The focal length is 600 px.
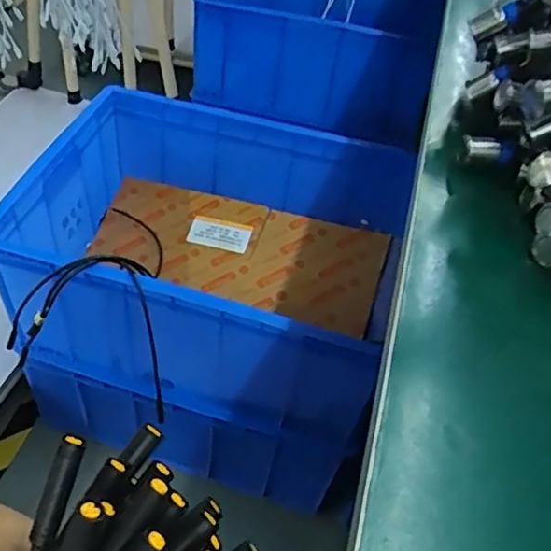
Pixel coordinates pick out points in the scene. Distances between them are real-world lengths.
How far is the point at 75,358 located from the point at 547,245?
0.672 metres

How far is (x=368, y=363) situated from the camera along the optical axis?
0.678 meters

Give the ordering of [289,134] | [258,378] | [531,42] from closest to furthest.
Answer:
[531,42]
[258,378]
[289,134]

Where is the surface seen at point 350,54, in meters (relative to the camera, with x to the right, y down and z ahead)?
(0.154, -0.465, 1.303)

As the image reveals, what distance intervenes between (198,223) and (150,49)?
59.1cm

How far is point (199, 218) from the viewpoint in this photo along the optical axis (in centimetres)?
95.6

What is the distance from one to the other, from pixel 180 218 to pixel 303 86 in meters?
0.493

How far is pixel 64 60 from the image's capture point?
1.386m

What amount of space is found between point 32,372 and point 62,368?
6.2cm

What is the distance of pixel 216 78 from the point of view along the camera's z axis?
1.360m

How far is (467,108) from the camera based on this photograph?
0.466m

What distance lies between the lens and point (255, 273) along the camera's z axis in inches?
36.06

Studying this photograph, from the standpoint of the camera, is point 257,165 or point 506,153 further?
point 257,165

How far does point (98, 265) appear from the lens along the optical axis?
689mm

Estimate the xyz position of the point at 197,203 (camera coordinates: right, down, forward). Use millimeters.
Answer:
(-128, -118, 971)

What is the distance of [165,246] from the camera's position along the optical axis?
3.112ft

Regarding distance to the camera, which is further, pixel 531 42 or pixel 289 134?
pixel 289 134

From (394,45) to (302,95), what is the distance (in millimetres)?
211

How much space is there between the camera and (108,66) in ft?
3.938

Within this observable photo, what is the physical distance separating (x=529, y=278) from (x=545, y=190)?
5.1 centimetres

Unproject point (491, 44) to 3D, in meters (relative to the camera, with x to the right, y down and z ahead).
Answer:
(0.150, -0.162, 0.446)

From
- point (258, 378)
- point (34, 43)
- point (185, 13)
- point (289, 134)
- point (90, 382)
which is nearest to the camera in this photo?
point (258, 378)
